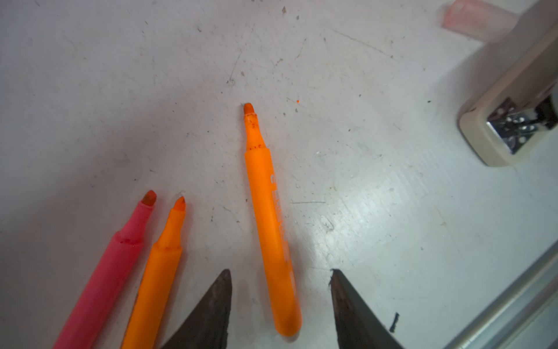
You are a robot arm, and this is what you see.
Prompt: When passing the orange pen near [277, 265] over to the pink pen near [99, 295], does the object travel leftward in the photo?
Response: Yes.

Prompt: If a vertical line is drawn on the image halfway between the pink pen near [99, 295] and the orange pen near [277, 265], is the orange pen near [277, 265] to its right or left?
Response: Right.

